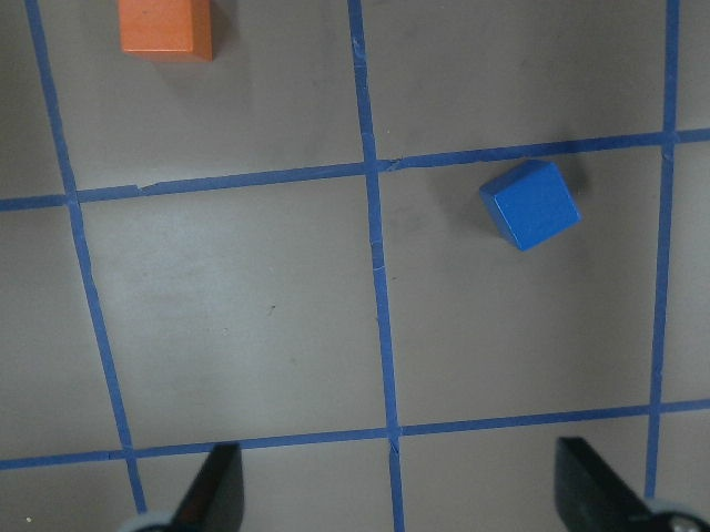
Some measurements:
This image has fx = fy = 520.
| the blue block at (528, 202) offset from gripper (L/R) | Right: 0.11 m |
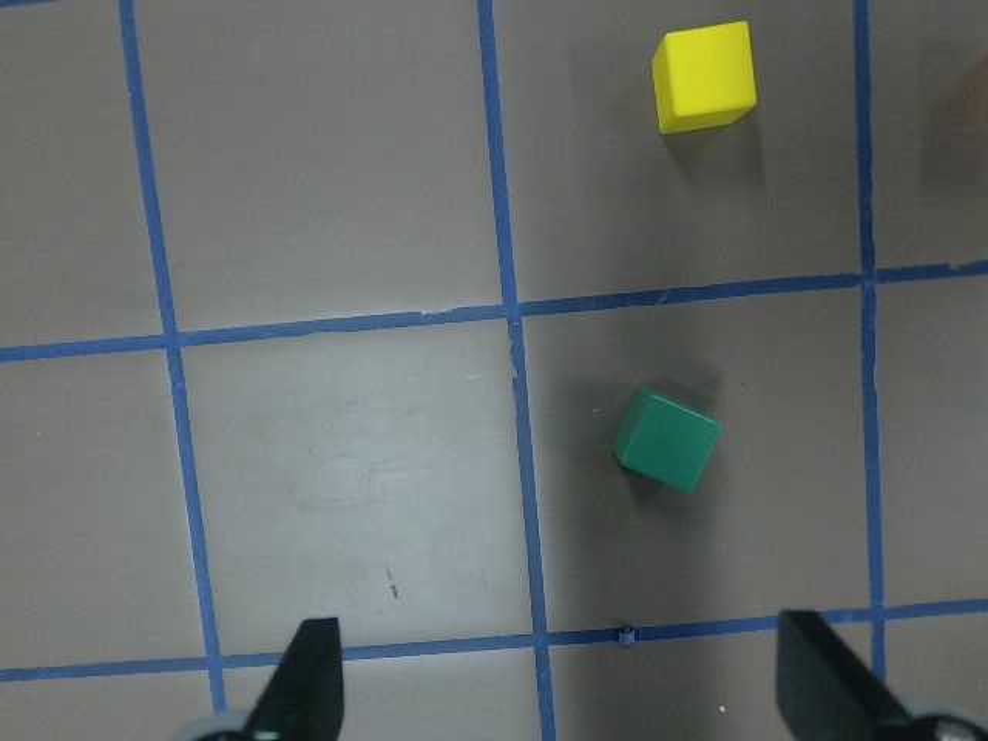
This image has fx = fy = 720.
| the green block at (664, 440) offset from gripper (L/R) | Right: 0.09 m |
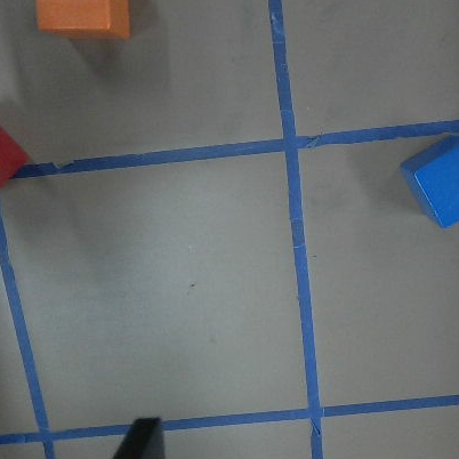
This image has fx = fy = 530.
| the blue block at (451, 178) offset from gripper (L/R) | Right: 0.11 m |
